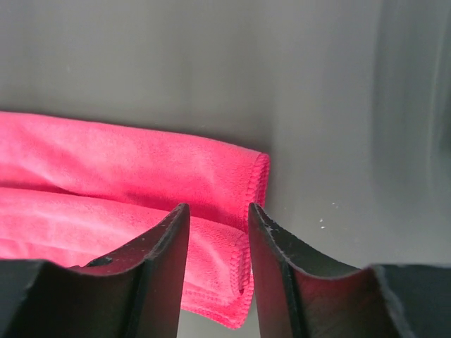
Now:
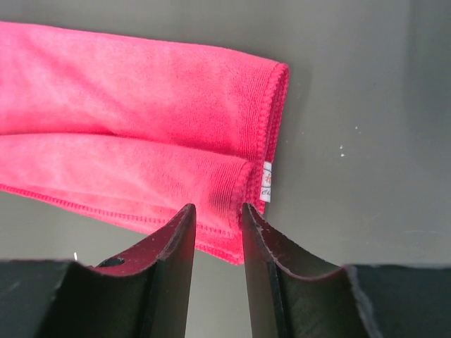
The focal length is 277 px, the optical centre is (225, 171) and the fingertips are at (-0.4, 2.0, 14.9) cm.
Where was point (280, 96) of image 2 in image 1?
[263, 178]
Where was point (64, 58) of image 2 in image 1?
[58, 146]
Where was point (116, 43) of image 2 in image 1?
[106, 133]
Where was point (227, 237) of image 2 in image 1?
[223, 305]
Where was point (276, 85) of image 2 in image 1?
[261, 169]
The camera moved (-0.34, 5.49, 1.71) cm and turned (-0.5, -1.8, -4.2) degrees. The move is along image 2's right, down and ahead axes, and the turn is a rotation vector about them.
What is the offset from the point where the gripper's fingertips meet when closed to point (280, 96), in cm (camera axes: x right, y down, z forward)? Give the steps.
Same point in image 1: (263, 178)
Lens distortion: small
Without the rotation = (263, 178) rotated by (0.5, 1.8, 4.2) degrees = (271, 179)
Shift in y = 179 − 96 = 83 px
Pixels from centre = 179 − 171 = 8 px
Depth = (focal length × move down − pixels from centre × move ahead) ÷ shift = (277 × 5.49 − 8 × 1.71) ÷ 83 = (1520.73 − 13.68) ÷ 83 = 1507.05 ÷ 83 = 18.2 cm
Right of the camera = (x − centre x) × depth ÷ focal length = (280 − 225) × 18.2 ÷ 277 = 3.6 cm
Down from the camera = (y − centre y) × depth ÷ focal length = (96 − 171) × 18.2 ÷ 277 = -4.9 cm
Offset = (right, down, depth) − fingertips = (3.6, -4.9, 18.2) − (-0.4, 2.0, 14.9) = (4.0, -6.9, 3.3) cm
Would the fingertips close on that exact spot? no
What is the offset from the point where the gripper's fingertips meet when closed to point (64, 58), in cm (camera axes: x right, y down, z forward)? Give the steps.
Same point in image 1: (58, 146)
Lens distortion: small
Without the rotation = (58, 146) rotated by (0.5, 1.8, 4.2) degrees = (72, 132)
Shift in y = 132 − 58 = 74 px
Pixels from centre = 132 − 171 = -39 px
Depth = (focal length × move down − pixels from centre × move ahead) ÷ shift = (277 × 5.49 − (-39) × 1.71) ÷ 74 = (1520.73 − (-66.69)) ÷ 74 = 1587.42 ÷ 74 = 21.5 cm
Right of the camera ≈ -12.7 cm
Down from the camera ≈ -8.9 cm
Offset = (right, down, depth) − fingertips = (-12.7, -8.9, 21.5) − (-0.4, 2.0, 14.9) = (-12.3, -10.9, 6.6) cm
Would the fingertips close on that exact spot? no
